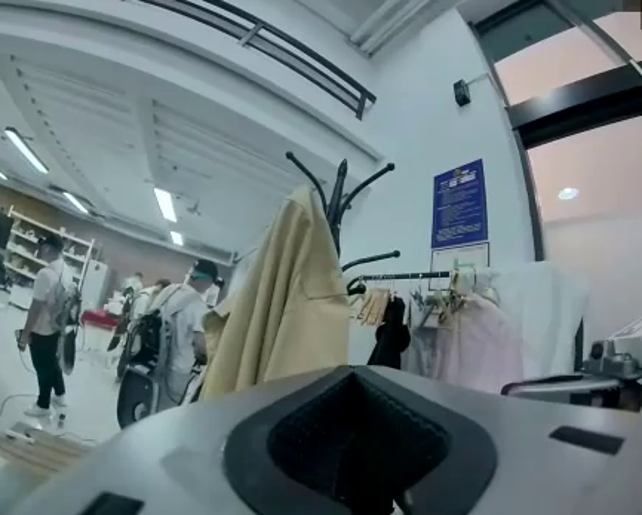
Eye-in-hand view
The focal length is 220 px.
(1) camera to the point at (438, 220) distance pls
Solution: Around 1.05 metres
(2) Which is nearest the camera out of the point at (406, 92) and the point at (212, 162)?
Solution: The point at (406, 92)
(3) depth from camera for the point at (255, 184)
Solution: Around 2.50 metres
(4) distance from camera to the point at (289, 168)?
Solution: Around 2.13 metres
